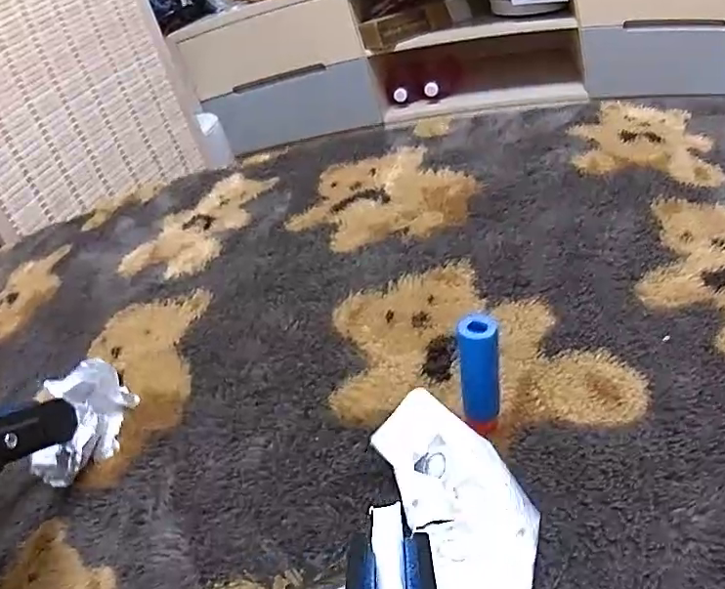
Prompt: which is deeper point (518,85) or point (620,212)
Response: Point (518,85) is deeper.

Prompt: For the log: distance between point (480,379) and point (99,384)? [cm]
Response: Just about 16.6 cm.

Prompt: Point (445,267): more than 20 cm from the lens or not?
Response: yes

